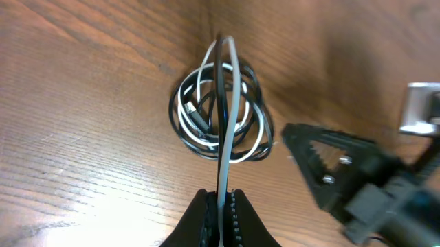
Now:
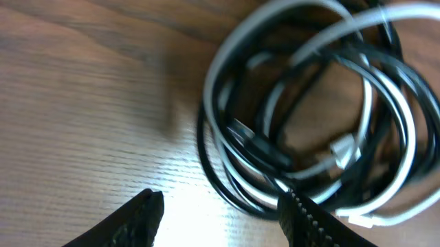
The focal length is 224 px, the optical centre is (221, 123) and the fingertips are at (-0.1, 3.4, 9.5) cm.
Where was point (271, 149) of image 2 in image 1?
[203, 121]
